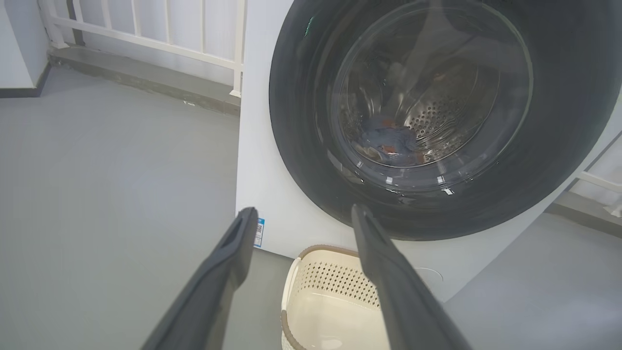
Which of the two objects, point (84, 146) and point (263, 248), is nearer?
point (263, 248)

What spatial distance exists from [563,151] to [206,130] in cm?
109.3

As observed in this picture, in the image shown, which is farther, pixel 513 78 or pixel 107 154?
pixel 107 154

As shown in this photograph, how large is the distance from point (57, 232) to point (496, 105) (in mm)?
939

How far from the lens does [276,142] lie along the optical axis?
396 mm

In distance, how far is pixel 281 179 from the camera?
1.546ft

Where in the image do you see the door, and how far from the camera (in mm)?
[301, 146], 391 mm

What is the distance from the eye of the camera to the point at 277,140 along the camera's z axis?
0.394m

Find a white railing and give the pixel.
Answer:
(141, 40)

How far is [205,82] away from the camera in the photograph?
4.000ft

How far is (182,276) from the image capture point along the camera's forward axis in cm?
52.1

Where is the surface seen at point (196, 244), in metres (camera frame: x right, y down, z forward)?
(-0.289, 0.190, 0.594)

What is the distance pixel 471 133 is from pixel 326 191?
269 mm

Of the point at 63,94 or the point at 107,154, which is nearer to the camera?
the point at 107,154

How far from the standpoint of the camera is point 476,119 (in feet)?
1.283

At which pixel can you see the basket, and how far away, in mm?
[335,287], 555 mm

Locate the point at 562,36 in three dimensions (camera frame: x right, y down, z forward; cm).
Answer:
(29.4, -15.7, 25.9)

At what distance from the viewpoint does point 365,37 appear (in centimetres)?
32.7

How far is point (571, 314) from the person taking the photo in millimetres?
645

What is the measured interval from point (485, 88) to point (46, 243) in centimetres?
92.8
